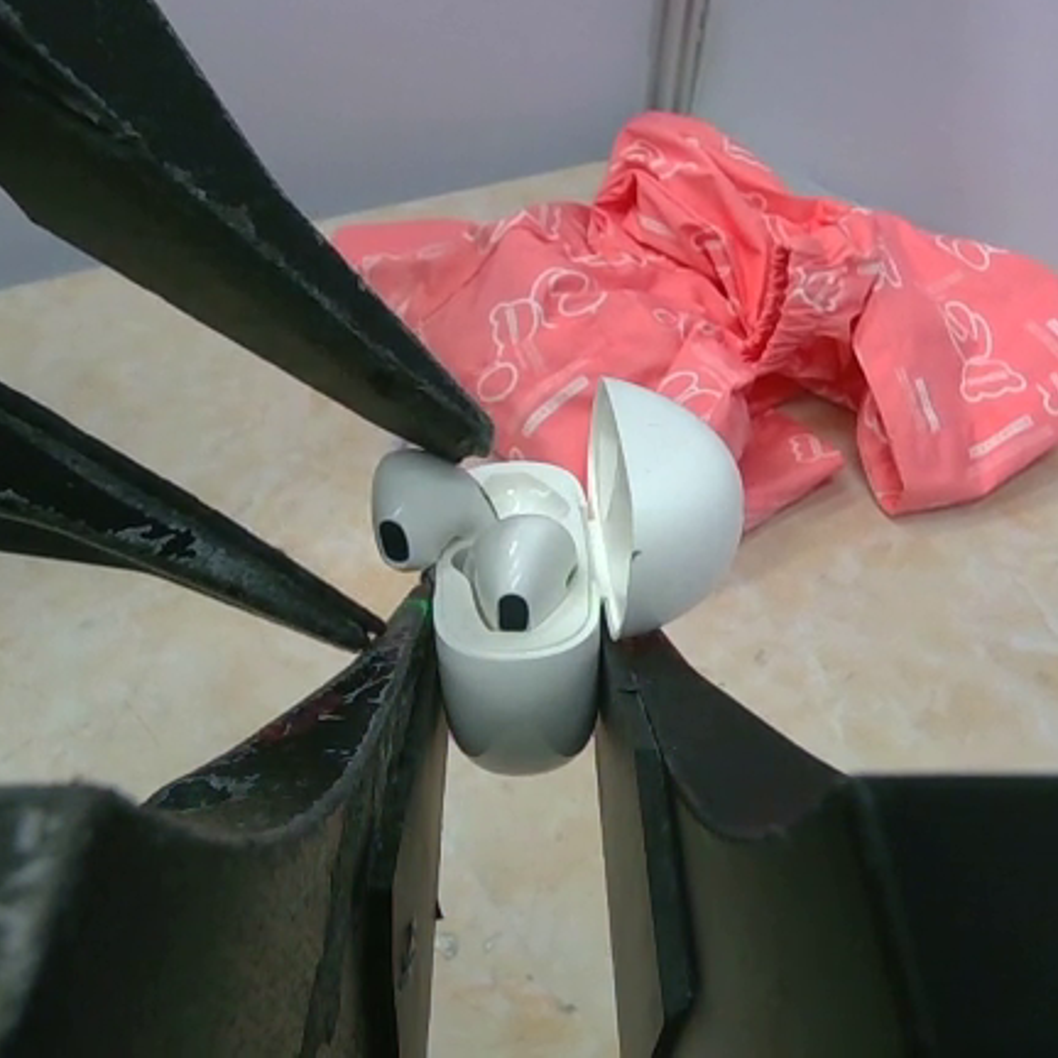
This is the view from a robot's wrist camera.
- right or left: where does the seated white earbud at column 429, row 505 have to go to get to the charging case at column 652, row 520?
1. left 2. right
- 2
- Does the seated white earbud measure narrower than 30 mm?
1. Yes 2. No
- 1
